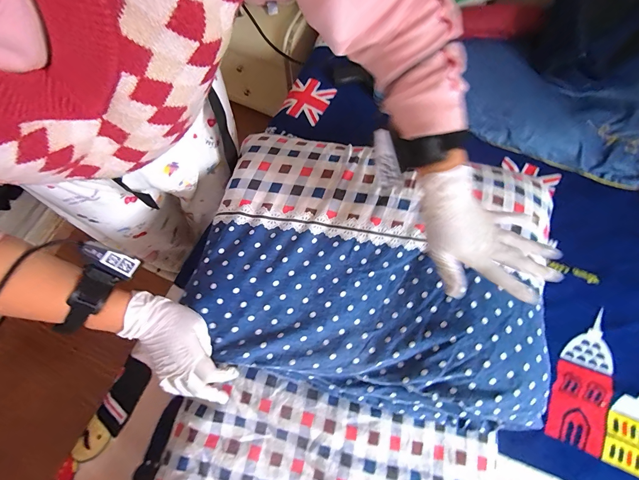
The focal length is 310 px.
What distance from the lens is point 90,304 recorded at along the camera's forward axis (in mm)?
370

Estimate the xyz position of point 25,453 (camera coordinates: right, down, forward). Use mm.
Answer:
(-1018, 738, 1085)

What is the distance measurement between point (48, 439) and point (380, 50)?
159.2 cm

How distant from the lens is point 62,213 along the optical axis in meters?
0.579

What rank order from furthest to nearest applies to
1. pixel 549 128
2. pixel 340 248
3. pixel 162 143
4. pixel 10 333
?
pixel 10 333 → pixel 549 128 → pixel 340 248 → pixel 162 143

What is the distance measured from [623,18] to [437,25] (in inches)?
29.56

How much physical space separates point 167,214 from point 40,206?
40.0 cm

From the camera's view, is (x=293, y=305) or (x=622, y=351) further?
(x=622, y=351)

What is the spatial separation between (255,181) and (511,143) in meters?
0.652

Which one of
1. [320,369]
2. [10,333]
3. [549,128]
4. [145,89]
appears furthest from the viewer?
[10,333]

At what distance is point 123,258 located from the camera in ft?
1.330

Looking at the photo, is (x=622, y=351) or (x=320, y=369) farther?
(x=622, y=351)

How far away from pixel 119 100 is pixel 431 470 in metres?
0.617

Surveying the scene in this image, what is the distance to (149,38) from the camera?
0.200 metres

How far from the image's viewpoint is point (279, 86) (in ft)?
4.117

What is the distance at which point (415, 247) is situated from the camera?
1.624ft

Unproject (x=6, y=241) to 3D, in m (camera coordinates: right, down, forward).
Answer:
(-0.344, 0.002, 0.344)

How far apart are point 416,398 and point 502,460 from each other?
27.6cm

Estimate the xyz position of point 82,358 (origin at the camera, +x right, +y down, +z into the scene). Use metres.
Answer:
(-0.849, 0.425, 1.123)

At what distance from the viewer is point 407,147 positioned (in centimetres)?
35.9

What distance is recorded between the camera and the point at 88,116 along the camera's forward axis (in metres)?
0.260

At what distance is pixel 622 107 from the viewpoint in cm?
73.1

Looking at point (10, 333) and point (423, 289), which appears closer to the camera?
point (423, 289)
